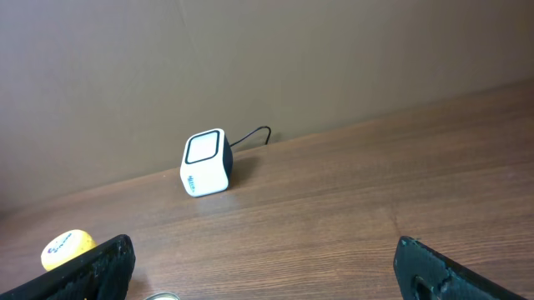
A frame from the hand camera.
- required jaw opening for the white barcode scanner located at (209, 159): 10.4 cm.
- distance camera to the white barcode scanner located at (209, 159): 51.0 cm.
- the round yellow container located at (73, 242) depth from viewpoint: 33.8 cm.
